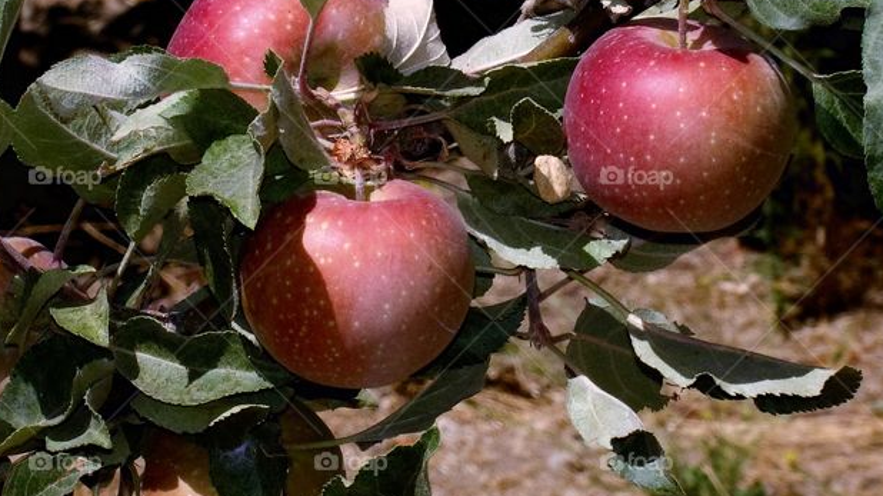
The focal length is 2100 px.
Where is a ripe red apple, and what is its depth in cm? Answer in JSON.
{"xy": [677, 127], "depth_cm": 67.2}
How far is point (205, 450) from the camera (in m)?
0.754
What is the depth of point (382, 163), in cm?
69.4
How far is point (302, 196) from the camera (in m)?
0.690
